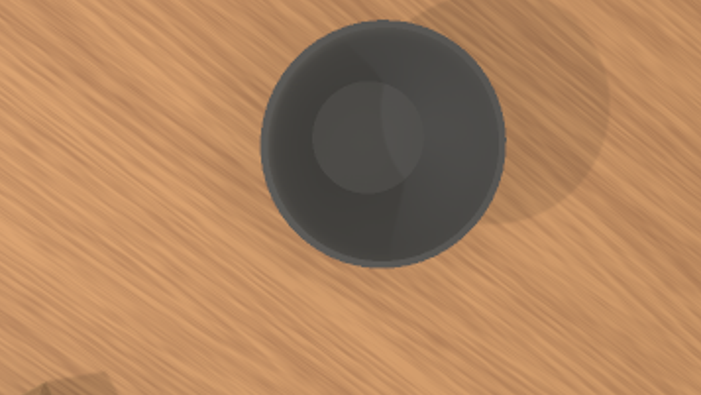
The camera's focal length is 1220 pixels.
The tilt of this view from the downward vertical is 10 deg.
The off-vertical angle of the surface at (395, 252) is 19 deg.
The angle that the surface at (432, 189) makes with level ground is 60 deg.
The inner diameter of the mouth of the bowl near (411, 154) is 3 in.
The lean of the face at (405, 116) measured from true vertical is 89 deg.
